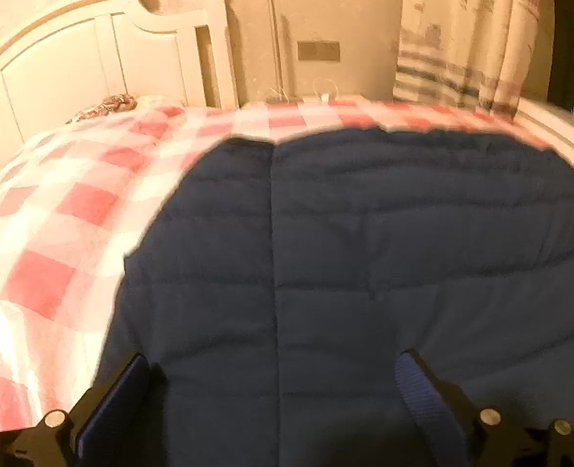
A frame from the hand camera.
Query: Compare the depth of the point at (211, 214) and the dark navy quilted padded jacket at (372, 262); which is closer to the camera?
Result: The dark navy quilted padded jacket at (372, 262).
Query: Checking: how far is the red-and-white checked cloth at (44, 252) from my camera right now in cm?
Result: 19.2 centimetres.
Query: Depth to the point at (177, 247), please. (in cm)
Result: 15.3 centimetres.
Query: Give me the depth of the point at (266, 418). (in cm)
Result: 9.3 centimetres.
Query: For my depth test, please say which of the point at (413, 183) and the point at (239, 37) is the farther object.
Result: The point at (239, 37).
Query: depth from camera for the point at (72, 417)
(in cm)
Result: 5.7 centimetres.
